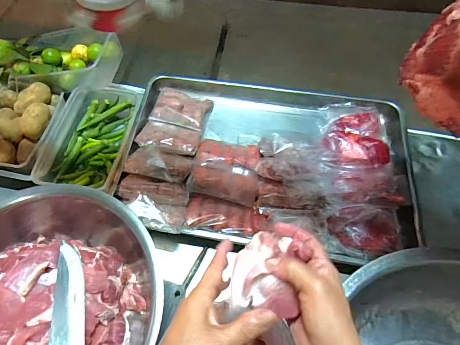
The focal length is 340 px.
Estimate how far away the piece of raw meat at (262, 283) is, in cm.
36.9
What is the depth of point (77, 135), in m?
0.723
